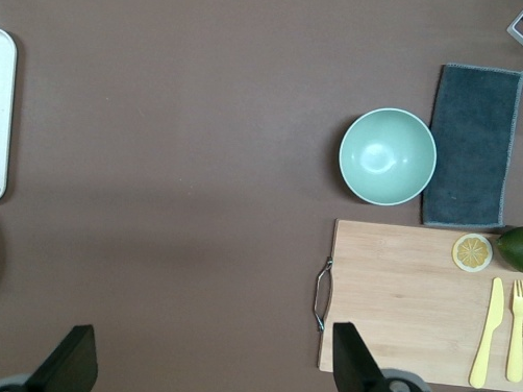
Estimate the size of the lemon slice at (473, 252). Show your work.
Real size ≈ 5.8 cm
Edge pixels: (452, 252), (492, 252)
Apparent size = 492 − 452 = 40 px
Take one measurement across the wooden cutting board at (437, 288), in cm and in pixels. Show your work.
Real size ≈ 23.3 cm
Edge pixels: (427, 381), (444, 230)
Apparent size = √((444 − 427)² + (381 − 230)²) = 152 px
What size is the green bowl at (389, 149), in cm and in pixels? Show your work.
Real size ≈ 13.3 cm
Edge pixels: (388, 108), (388, 204)
Apparent size = 204 − 108 = 96 px
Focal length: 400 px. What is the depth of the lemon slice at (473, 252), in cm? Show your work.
Depth = focal length × real size / apparent size = 400 × 5.8 / 40 = 58.0 cm
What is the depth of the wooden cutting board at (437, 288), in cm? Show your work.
Depth = focal length × real size / apparent size = 400 × 23.3 / 152 = 61.3 cm
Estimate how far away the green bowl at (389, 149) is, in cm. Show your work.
Depth = focal length × real size / apparent size = 400 × 13.3 / 96 = 55.4 cm
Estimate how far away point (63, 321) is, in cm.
62.6
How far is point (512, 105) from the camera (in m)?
0.59
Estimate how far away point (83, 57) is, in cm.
59.7
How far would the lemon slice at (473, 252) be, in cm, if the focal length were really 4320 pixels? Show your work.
Depth = focal length × real size / apparent size = 4320 × 5.8 / 40 = 626.4 cm
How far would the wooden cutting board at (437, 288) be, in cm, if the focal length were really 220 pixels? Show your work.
Depth = focal length × real size / apparent size = 220 × 23.3 / 152 = 33.7 cm
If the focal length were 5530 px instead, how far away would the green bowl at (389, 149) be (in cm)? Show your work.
Depth = focal length × real size / apparent size = 5530 × 13.3 / 96 = 766.1 cm
